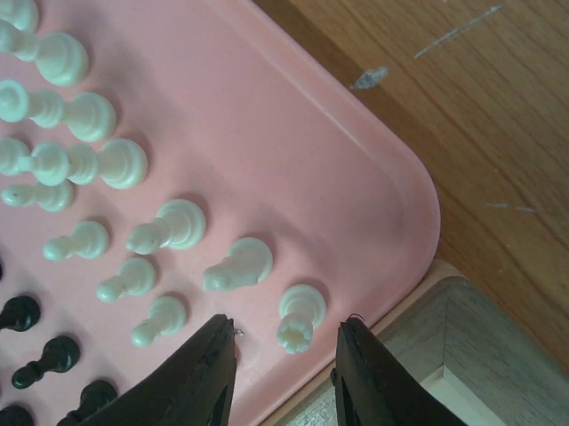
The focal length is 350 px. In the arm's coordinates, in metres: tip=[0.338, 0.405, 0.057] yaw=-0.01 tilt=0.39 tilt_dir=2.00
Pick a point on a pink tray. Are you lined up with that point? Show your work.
Pink tray: at (247, 130)
Where the gripper would land: (299, 310)
Offset right in the picture ~ -0.023 m
Offset up in the picture ~ 0.060 m
Picture right, in the arm's axes = (cos(yaw), sin(yaw)) = (cos(-0.01), sin(-0.01)) = (1.000, -0.010)
Picture up, in the arm's axes = (-sin(yaw), cos(yaw)) = (0.010, 1.000)
Move = offset right * picture right + offset up * picture up = -0.023 * (1.000, -0.010) + 0.060 * (0.010, 1.000) = (-0.022, 0.060) m
Goal = tip + move = (0.338, 0.405) + (-0.022, 0.060) = (0.316, 0.465) m
Distance to move = sqrt((-0.022)**2 + 0.060**2) = 0.064 m
Lined up (within 0.02 m)? 0.064 >= 0.02, so no
